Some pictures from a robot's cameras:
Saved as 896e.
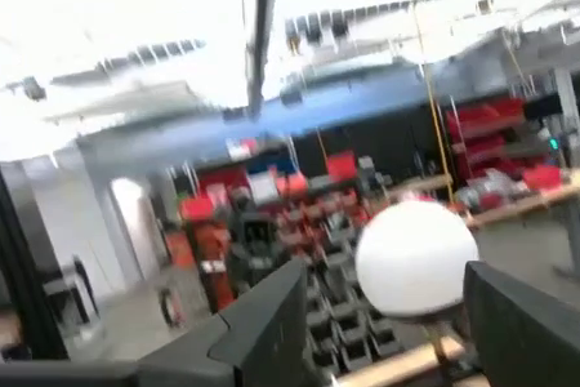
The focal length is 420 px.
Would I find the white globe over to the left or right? right
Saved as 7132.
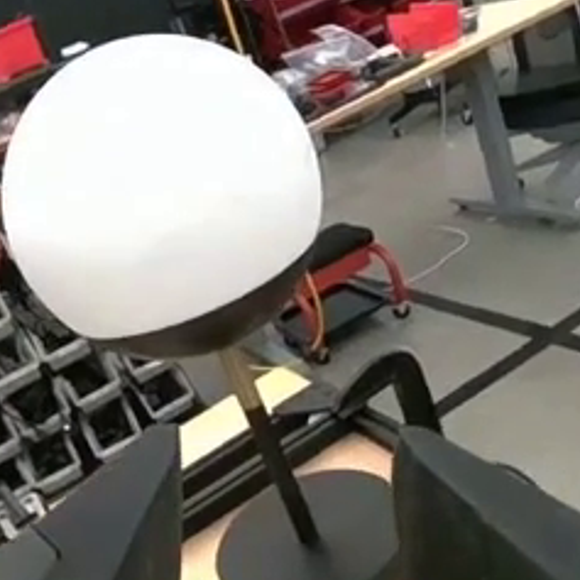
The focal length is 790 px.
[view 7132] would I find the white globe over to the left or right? left
